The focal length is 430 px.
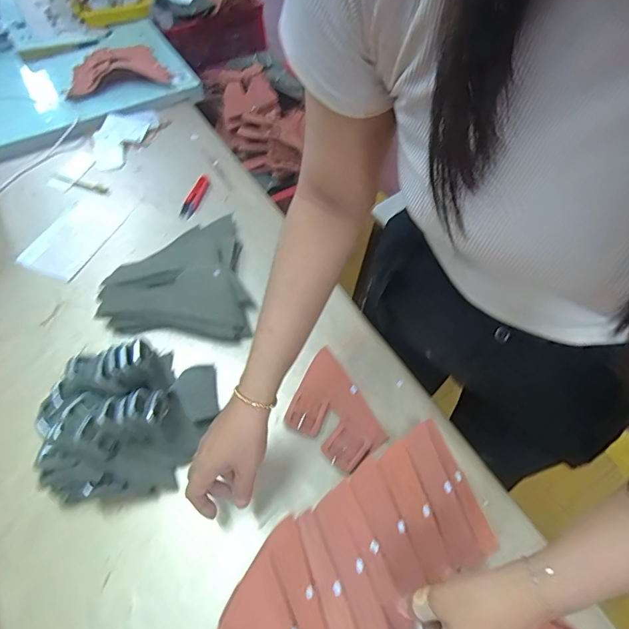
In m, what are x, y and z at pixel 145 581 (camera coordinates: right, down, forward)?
(-0.178, 0.279, 0.470)

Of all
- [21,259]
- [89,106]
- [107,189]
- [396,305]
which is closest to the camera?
[396,305]

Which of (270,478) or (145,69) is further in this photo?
(145,69)

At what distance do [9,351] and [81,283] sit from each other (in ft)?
0.44

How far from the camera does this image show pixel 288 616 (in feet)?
1.40

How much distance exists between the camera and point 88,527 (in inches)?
19.45

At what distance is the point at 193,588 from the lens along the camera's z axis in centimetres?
46.5

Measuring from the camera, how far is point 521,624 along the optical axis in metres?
0.33

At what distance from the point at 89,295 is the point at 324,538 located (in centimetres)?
48.9

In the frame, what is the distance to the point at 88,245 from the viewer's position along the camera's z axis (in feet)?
2.34

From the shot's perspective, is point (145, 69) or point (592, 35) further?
point (145, 69)

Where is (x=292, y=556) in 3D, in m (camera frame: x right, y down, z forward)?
(-0.022, 0.245, 0.452)

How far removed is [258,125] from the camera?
103.5cm

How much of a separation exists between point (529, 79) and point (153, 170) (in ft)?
2.55

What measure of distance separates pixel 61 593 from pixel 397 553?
350 millimetres

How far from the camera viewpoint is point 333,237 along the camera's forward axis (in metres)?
0.41

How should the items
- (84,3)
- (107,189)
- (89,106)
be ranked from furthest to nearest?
1. (84,3)
2. (89,106)
3. (107,189)

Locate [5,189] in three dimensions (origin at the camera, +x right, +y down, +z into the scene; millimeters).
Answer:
(-574, -234, 783)

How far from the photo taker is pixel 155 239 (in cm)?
71.8

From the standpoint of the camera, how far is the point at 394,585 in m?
0.43

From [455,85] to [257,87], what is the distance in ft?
3.21

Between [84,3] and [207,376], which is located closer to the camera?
[207,376]

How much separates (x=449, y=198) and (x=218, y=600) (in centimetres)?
45.9
